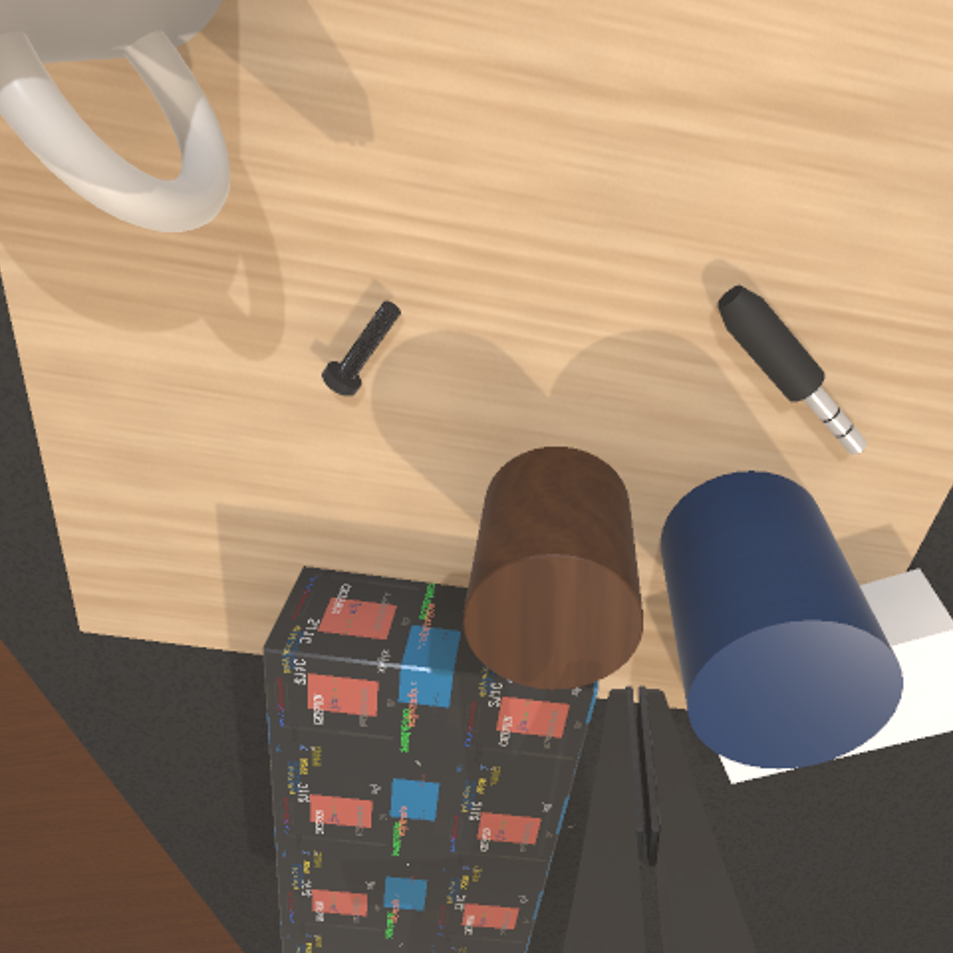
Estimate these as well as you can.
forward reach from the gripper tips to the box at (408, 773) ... 7 centimetres
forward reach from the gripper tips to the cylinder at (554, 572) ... 6 centimetres
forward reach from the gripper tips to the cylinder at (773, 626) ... 4 centimetres
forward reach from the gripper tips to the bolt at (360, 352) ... 11 centimetres
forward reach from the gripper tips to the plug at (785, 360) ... 11 centimetres
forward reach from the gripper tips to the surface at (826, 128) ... 12 centimetres
